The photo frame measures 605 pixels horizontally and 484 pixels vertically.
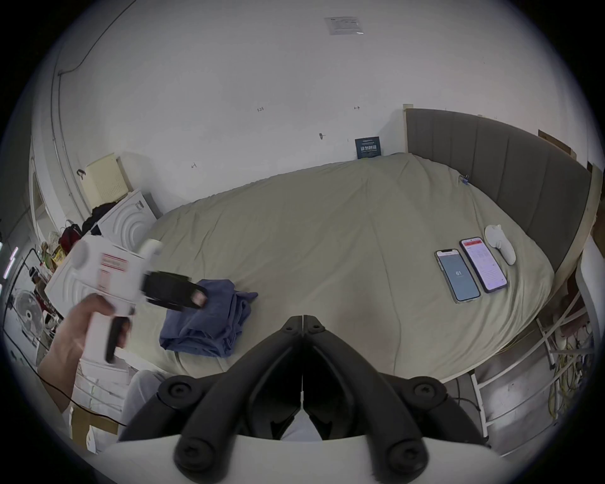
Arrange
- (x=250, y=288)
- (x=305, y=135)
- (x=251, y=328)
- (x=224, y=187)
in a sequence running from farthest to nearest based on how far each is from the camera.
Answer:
(x=224, y=187)
(x=305, y=135)
(x=250, y=288)
(x=251, y=328)

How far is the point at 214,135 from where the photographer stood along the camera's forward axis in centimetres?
102.4

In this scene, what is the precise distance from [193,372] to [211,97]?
1444 millimetres

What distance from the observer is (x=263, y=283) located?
16.44 inches

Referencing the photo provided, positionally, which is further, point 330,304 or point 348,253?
point 348,253

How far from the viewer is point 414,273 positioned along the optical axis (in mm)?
336

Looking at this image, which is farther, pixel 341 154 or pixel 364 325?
pixel 341 154

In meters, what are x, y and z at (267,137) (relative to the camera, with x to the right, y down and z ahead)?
(-0.234, -0.704, 1.060)

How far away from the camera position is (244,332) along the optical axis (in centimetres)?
32.7

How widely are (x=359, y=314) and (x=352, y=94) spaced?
1.238m

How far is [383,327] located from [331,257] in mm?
210

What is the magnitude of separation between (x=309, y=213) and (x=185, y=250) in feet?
1.746

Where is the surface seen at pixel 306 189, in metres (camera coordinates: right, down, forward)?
(0.017, -0.242, 0.795)

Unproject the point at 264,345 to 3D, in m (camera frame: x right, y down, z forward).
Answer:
(-0.018, 0.048, 0.074)

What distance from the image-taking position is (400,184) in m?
0.623

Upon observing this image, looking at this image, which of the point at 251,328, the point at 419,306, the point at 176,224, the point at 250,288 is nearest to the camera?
the point at 419,306

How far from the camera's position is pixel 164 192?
50.42 inches

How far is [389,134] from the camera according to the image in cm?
100.7

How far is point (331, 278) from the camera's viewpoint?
387 millimetres

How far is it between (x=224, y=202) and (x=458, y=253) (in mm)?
1085

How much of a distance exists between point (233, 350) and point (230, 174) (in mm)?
1234

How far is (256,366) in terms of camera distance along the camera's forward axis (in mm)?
58

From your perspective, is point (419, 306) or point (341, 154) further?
point (341, 154)
